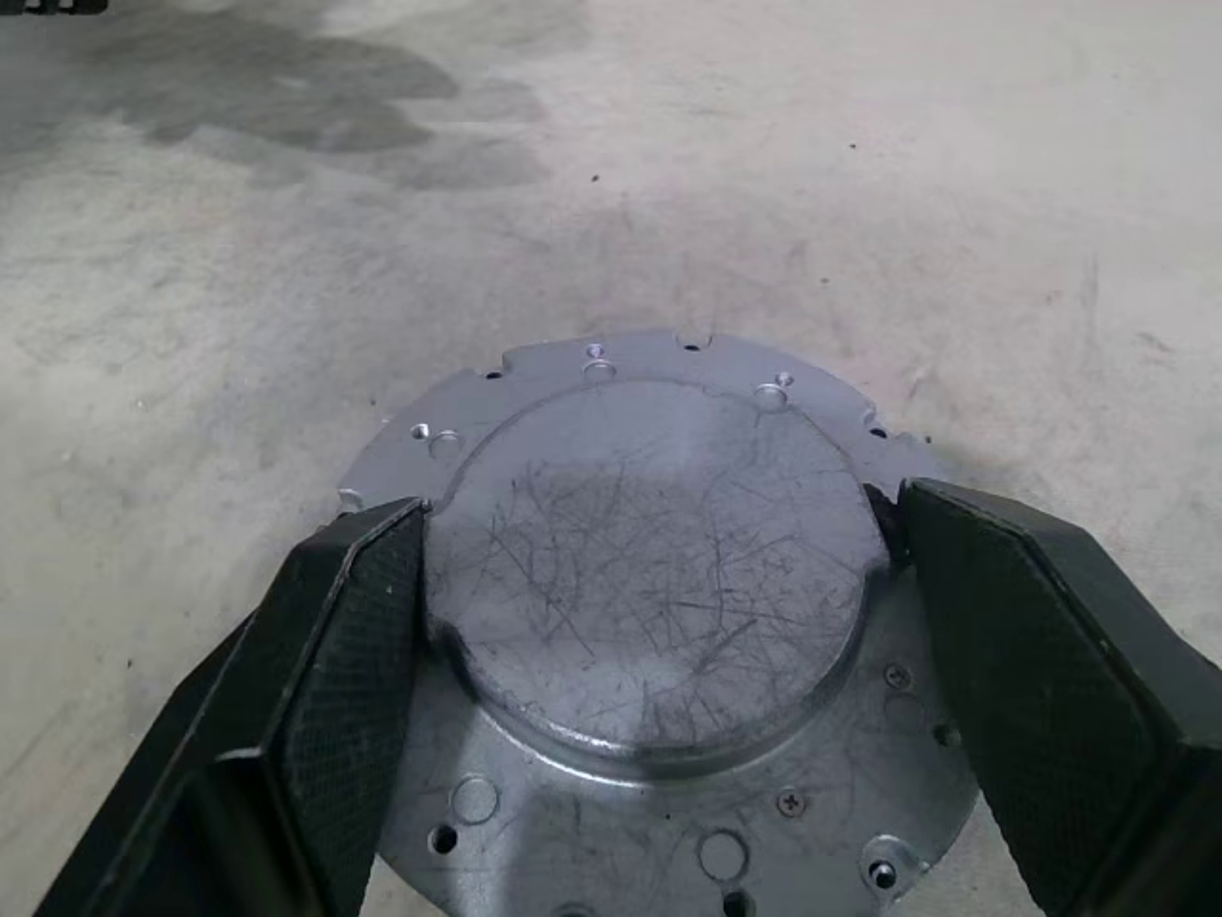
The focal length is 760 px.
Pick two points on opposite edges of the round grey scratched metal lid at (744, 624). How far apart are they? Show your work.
Physical size ≈ 6.2 cm
Edge pixels: (426, 659), (919, 605)
Size in pixels = √((919 - 426)² + (659 - 605)²) = 496 px
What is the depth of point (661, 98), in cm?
22.9
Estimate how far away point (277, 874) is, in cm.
6.0
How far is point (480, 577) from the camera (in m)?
0.093
